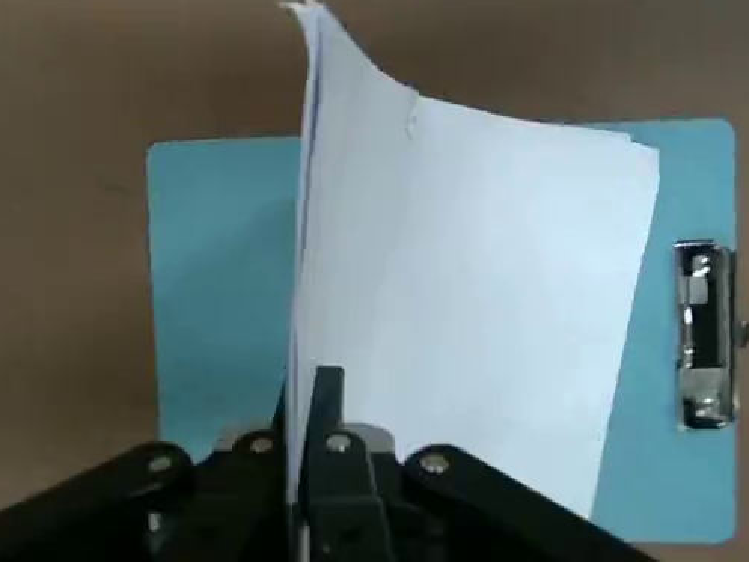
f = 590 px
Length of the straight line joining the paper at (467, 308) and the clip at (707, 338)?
Roughly 0.127 m in a straight line.
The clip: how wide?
0.032 m
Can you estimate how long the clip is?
0.096 m, roughly.
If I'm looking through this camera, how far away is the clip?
Somewhere near 0.294 m.
